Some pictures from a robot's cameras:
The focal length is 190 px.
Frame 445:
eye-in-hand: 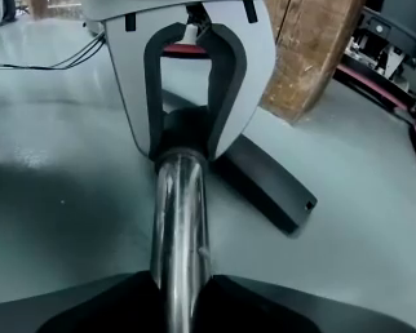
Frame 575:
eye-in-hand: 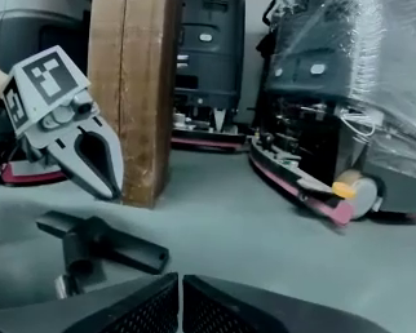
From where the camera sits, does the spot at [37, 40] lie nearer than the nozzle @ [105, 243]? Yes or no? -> No.
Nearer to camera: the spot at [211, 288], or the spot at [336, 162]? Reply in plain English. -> Looks like the spot at [211, 288].
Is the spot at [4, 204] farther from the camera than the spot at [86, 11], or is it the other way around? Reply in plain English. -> The spot at [86, 11] is the farther one.
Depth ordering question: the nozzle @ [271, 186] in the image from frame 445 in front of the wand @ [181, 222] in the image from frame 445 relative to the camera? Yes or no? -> No.
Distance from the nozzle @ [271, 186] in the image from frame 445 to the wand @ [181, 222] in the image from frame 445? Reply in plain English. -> The distance is about 4.1 inches.
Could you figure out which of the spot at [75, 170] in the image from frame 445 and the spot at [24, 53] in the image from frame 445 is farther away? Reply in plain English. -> The spot at [24, 53] in the image from frame 445 is further away.
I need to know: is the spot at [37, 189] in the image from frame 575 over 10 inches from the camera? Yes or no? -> Yes.
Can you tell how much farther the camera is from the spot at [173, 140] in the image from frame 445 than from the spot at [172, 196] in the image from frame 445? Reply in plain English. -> 1.2 inches behind.
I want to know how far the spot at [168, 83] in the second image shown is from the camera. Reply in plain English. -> Somewhere near 16.1 inches.
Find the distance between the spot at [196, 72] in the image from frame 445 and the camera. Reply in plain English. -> The depth is 15.3 inches.
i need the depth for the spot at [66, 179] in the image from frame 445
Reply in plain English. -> Close to 6.4 inches.
